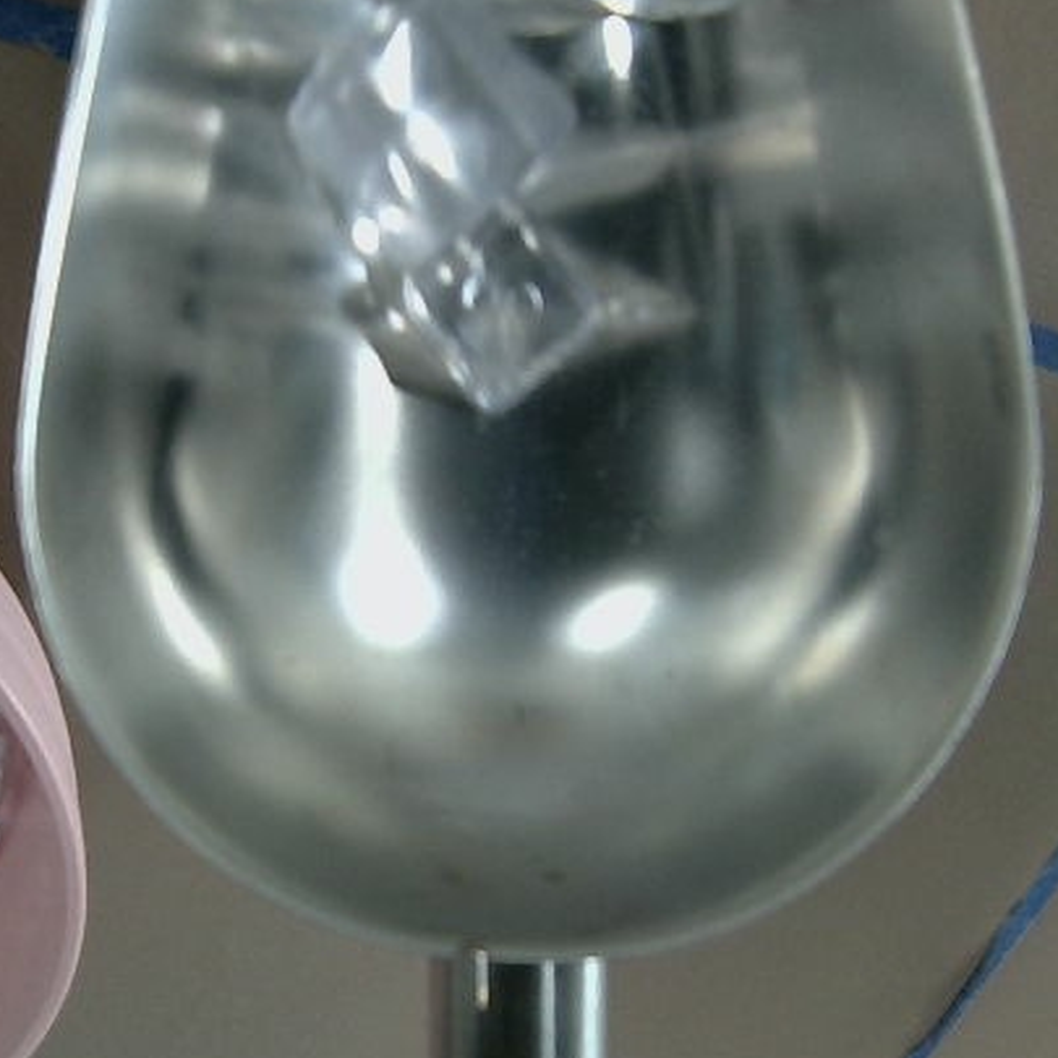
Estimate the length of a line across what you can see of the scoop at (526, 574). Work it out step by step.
Actual size: about 11.9 cm
Edge pixels: (27, 574), (1027, 574)
Apparent size = 1027 - 27 = 1000 px
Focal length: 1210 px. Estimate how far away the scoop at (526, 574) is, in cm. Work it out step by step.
Distance from the camera = focal length * actual size / apparent size = 1210 * 11.9 / 1000 = 14.4 cm
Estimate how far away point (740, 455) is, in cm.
15.4
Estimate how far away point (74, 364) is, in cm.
14.4
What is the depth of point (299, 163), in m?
0.165
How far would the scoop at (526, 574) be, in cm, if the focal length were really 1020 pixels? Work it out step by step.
Distance from the camera = focal length * actual size / apparent size = 1020 * 11.9 / 1000 = 12.1 cm
